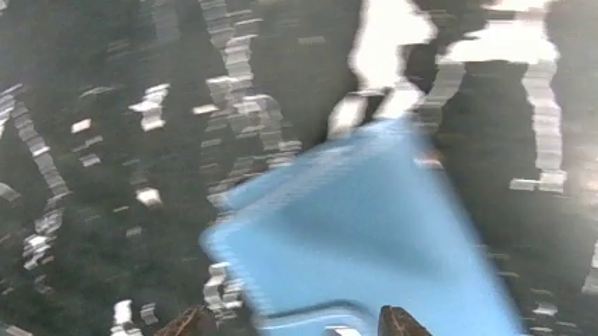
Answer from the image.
> Compared with the jaws, is the card holder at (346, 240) on the left or the right?
right
